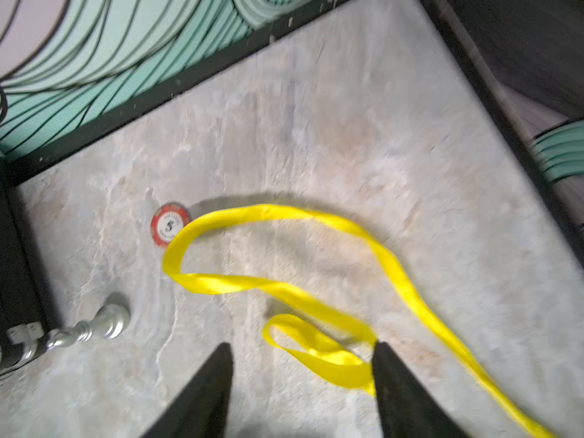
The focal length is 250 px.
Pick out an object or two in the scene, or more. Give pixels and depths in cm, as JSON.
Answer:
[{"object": "red poker chip", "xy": [169, 225], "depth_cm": 24.4}, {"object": "yellow ribbon", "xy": [280, 287], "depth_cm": 22.2}]

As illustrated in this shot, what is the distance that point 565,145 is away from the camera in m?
0.22

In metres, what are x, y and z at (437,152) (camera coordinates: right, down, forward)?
(0.139, -0.059, 0.230)

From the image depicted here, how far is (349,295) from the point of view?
0.729ft

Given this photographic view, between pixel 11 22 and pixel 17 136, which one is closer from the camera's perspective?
pixel 11 22

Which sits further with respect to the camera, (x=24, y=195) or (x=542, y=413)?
(x=24, y=195)

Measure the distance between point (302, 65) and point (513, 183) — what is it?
8.92 inches

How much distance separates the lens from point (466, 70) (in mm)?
237

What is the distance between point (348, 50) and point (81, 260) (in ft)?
1.09

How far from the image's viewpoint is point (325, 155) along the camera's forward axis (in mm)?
239

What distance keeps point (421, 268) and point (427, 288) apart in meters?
0.02

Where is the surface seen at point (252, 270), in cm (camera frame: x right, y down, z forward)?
(-3.6, 4.5, 23.3)

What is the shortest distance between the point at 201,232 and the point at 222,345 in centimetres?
15.5

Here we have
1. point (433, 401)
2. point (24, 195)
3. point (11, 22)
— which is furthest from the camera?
point (24, 195)

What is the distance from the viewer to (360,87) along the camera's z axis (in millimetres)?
243

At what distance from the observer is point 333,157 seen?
23.8 cm

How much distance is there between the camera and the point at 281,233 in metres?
0.23

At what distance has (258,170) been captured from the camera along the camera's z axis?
243 millimetres
